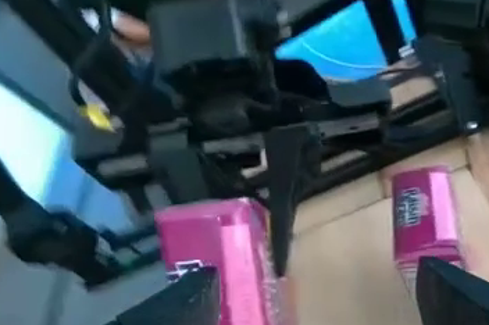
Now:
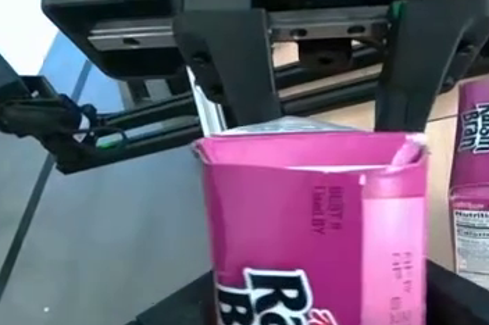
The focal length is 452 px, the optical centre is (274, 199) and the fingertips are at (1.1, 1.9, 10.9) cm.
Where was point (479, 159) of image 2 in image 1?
[411, 230]
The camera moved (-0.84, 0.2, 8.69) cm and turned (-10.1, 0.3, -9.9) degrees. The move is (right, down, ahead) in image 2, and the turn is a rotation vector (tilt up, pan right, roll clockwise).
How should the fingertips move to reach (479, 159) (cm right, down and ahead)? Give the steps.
In image 1: (411, 230)
Lens distortion: small
Corrected for the turn = (411, 230) rotated by (10.1, -0.3, 9.9) degrees = (408, 173)
Disparity in x = 408 - 479 = -71 px
Pixels from centre = 408 - 274 = 134 px
Depth = (focal length * move right - pixels from centre * move ahead) / disparity = (452 * (-0.84) - 134 * 8.69) / (-71) = (-379.68 - 1164.46) / (-71) = -1544.14 / (-71) = 21.7 cm
Right of the camera = (x - centre x) * depth / focal length = (479 - 274) * 21.7 / 452 = 9.8 cm
Down from the camera = (y - centre y) * depth / focal length = (159 - 199) * 21.7 / 452 = -1.9 cm
Offset = (right, down, depth) - fingertips = (9.8, -1.9, 21.7) - (1.1, 1.9, 10.9) = (8.7, -3.8, 10.8) cm
Between the fingers? no
